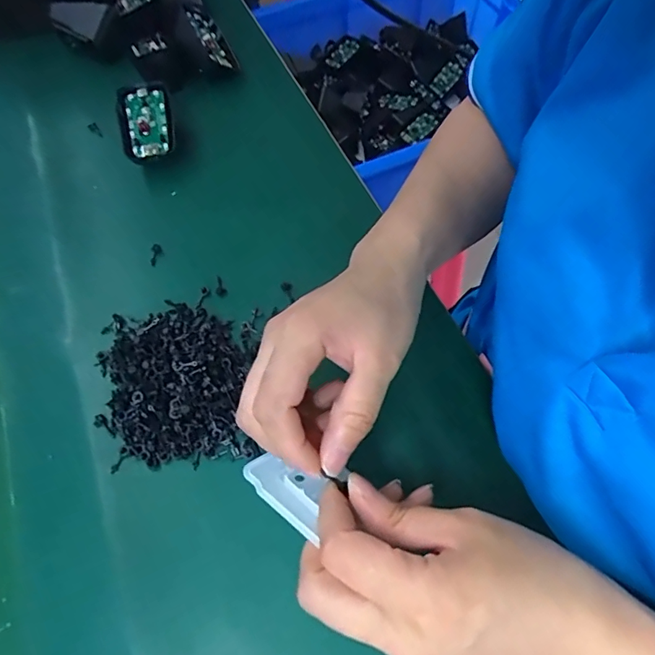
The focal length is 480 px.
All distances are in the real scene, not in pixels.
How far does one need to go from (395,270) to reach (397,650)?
162 mm

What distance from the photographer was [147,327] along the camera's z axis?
0.326 meters

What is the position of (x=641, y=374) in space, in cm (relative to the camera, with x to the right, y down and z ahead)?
(11.3, 1.7, 17.3)

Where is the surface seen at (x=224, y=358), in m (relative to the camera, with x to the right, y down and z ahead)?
(-0.066, 0.020, 0.308)

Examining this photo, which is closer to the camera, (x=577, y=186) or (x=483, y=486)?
(x=577, y=186)

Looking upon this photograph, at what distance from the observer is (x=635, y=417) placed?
0.182 meters

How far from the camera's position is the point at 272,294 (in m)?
0.648

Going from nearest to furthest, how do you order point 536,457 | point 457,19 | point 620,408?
point 620,408
point 536,457
point 457,19

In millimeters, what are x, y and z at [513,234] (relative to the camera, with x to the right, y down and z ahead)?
(91, -46, 235)

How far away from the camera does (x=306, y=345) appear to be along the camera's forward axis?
0.702 feet

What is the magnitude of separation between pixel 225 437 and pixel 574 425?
7.55 inches

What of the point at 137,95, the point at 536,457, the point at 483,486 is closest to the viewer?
the point at 536,457

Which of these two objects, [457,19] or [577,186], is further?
[457,19]

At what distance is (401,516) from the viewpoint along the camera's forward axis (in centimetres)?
20.7

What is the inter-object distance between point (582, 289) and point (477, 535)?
106 mm

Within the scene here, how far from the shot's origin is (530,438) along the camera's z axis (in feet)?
0.760

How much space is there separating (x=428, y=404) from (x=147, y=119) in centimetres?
32.3

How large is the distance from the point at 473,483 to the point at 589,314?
0.433 ft

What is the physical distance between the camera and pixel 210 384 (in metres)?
0.298

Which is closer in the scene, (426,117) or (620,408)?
(620,408)

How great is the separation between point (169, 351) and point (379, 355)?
153 millimetres

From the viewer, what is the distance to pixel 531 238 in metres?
0.217

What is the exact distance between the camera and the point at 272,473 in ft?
0.786
